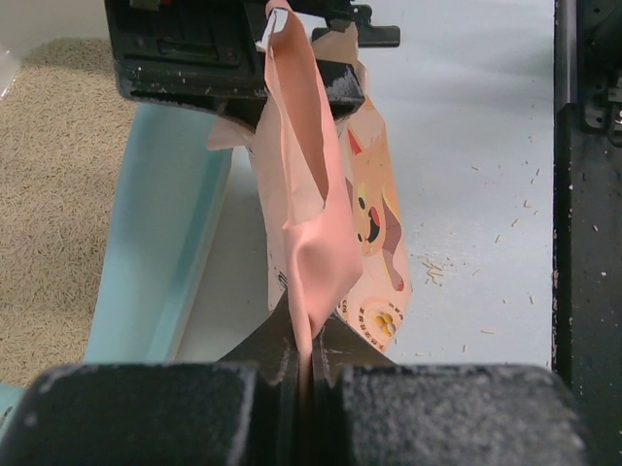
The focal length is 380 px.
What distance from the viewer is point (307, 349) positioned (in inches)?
3.32

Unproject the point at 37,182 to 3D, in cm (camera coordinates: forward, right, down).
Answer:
(40.1, -29.5, -5.8)

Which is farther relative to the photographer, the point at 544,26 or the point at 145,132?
the point at 544,26

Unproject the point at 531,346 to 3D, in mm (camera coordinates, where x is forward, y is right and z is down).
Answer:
(353, 204, 104)

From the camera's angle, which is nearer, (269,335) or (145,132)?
(269,335)

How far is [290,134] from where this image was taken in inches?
4.21

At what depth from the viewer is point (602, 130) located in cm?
39.5

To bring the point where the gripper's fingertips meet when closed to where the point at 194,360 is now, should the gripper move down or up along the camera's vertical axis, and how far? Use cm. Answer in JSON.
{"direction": "down", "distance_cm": 10.1}

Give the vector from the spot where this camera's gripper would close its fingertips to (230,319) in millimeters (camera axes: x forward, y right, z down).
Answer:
(217, -79, 64)

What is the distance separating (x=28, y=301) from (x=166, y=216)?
0.22 metres

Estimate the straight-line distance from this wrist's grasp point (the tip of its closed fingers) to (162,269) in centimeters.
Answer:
15.9

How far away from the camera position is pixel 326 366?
7.2 cm

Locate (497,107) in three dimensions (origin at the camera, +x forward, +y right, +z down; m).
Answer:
(0.413, 0.200, -0.141)

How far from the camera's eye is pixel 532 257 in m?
0.37

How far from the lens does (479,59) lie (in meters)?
0.43

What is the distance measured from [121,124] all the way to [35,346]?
241 mm

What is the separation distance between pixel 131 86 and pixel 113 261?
149mm

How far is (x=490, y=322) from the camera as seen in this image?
359 millimetres

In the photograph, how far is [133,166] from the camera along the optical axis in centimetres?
24.0

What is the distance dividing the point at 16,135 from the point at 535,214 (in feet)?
1.84

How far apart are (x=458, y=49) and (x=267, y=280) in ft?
1.11

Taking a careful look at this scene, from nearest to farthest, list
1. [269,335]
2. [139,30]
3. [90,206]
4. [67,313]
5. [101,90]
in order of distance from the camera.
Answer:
1. [269,335]
2. [139,30]
3. [67,313]
4. [90,206]
5. [101,90]

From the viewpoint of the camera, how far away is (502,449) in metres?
0.03

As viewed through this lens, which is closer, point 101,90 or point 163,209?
point 163,209

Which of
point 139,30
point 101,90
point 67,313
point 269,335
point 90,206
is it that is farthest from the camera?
point 101,90

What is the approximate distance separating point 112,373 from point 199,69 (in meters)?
0.12

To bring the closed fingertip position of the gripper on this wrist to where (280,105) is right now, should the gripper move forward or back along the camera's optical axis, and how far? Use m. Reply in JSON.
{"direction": "back", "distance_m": 0.040}
